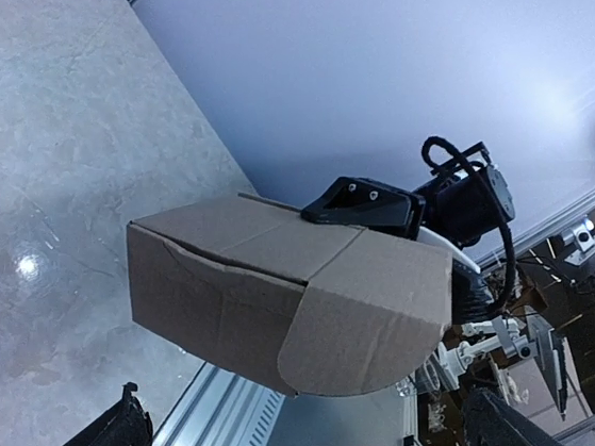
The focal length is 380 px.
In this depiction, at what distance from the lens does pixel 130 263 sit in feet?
0.590

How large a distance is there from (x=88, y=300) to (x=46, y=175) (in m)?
0.148

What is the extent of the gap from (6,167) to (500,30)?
0.859 meters

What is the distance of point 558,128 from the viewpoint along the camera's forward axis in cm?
65.8

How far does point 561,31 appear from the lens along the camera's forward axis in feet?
1.944

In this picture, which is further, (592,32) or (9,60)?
(592,32)

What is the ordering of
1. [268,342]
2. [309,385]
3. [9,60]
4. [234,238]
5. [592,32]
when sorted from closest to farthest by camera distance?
[309,385] → [268,342] → [234,238] → [9,60] → [592,32]

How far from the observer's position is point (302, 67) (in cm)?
75.2

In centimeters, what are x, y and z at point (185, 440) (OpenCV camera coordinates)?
(-11.4, 21.8, 32.5)

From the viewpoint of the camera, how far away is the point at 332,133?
0.781 m

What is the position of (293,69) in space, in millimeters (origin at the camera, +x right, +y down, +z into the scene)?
(-9, -327, 758)

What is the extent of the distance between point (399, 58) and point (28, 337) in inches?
30.01

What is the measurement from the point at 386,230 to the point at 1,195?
350 millimetres

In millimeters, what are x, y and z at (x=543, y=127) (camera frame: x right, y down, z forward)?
(523, -207, 667)

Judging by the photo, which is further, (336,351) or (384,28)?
(384,28)

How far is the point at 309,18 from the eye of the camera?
2.350 feet

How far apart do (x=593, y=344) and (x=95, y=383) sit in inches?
240.69

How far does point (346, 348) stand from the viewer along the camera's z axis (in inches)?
4.86

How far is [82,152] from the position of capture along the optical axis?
0.409 meters

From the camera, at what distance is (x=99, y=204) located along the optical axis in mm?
399

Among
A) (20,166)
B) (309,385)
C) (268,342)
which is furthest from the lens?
(20,166)

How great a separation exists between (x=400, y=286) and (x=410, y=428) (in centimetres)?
85.0

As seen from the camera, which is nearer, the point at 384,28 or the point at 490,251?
the point at 384,28
